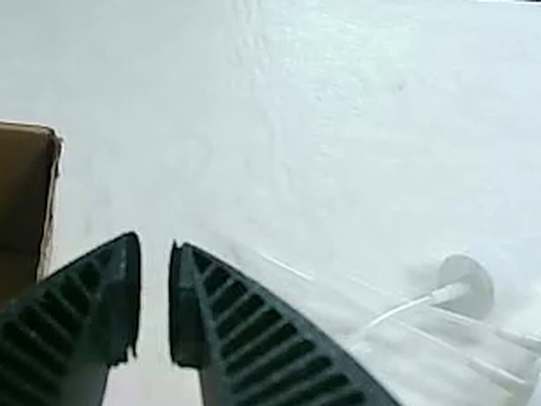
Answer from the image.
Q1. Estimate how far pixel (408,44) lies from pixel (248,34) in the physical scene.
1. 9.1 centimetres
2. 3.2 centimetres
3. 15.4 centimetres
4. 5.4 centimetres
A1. 1

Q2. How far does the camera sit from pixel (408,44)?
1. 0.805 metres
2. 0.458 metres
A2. 2

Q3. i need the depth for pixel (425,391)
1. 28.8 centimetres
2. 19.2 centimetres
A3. 1

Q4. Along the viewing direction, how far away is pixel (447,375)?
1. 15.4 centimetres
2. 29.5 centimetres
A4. 2

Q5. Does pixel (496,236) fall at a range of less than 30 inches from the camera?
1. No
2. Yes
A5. 2

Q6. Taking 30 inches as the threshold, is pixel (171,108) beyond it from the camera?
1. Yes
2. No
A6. 2

